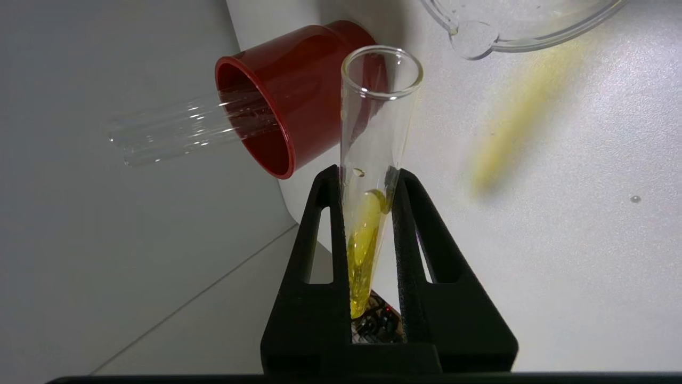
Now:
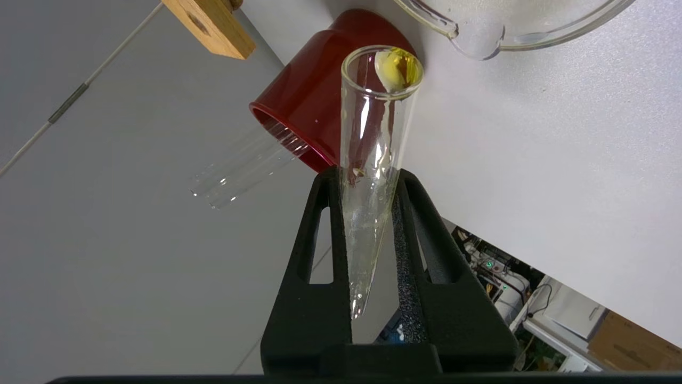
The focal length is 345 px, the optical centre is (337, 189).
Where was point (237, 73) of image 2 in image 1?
[198, 58]
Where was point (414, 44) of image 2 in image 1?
[391, 68]
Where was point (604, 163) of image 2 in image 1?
[523, 215]
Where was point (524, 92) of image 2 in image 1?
[475, 133]
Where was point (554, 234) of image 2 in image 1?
hidden
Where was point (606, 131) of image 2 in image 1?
[534, 181]
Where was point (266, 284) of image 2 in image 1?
[140, 297]
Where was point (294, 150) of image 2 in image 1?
[241, 129]
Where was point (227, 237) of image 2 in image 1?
[116, 226]
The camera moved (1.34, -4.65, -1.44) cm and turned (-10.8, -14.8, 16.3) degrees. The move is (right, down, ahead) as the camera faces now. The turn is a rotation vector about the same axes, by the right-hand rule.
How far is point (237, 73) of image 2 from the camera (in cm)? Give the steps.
Match in image 1: (198, 58)
Lens distortion: small
Without the rotation = (198, 58) rotated by (10.8, 14.8, -16.3) degrees = (247, 26)
Parallax in y = 26 − 73 = -47 px
Pixels from centre = 26 − 189 = -163 px
Depth = (focal length × move down − pixels from centre × move ahead) ÷ parallax = (345 × (-4.65) − (-163) × (-1.44)) ÷ (-47) = (-1604.25 − 234.72) ÷ (-47) = -1838.97 ÷ (-47) = 39.1 cm
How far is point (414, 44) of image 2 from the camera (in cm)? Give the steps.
Match in image 1: (391, 68)
Lens distortion: small
Without the rotation = (391, 68) rotated by (10.8, 14.8, -16.3) degrees = (444, -49)
Parallax in y = -49 − 44 = -93 px
Pixels from centre = -49 − 189 = -238 px
Depth = (focal length × move down − pixels from centre × move ahead) ÷ parallax = (345 × (-4.65) − (-238) × (-1.44)) ÷ (-93) = (-1604.25 − 342.72) ÷ (-93) = -1946.97 ÷ (-93) = 20.9 cm
